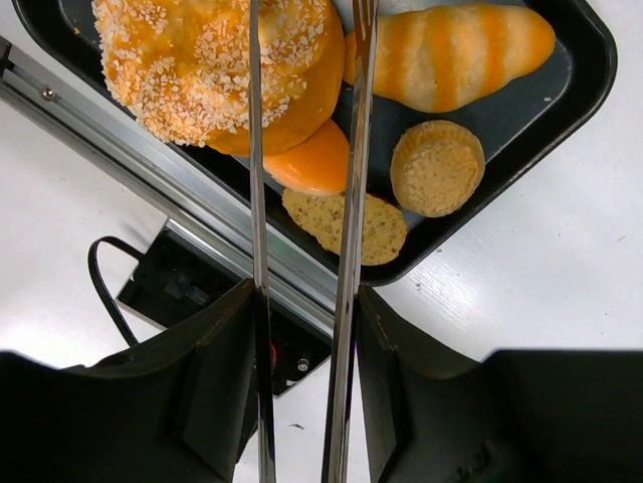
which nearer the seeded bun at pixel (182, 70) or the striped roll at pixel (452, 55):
The seeded bun
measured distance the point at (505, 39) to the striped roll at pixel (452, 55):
3.1 centimeters
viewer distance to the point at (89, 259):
30.4 centimeters
